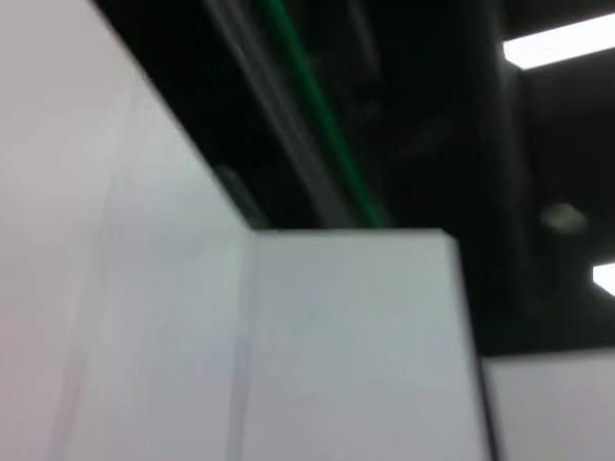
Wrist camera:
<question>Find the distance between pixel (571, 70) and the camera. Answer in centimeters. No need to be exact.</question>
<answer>289</answer>
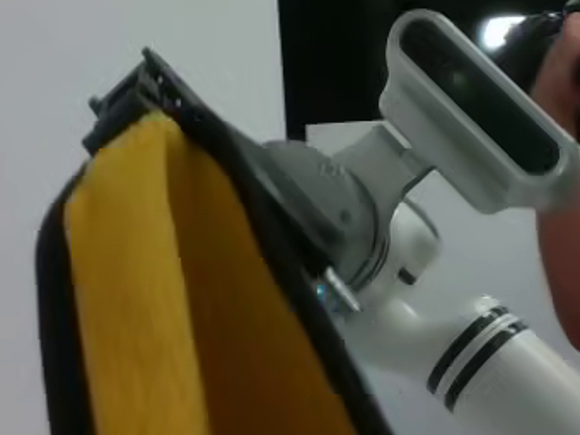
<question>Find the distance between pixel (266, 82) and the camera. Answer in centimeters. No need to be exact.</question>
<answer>103</answer>
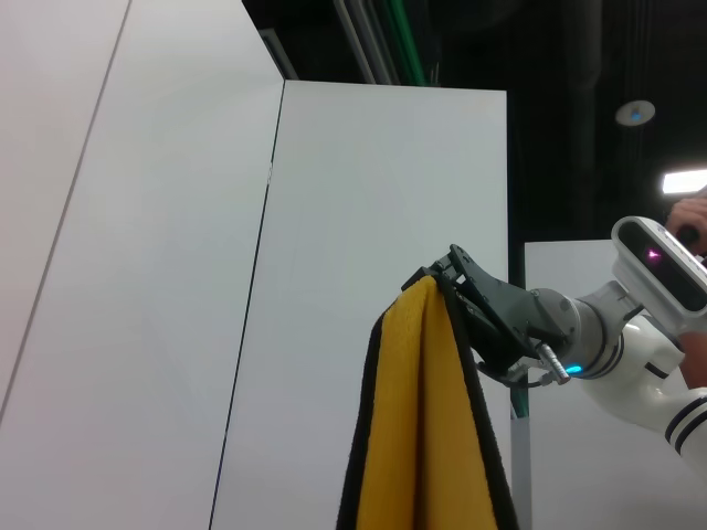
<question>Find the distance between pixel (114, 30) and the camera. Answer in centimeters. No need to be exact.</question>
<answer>75</answer>
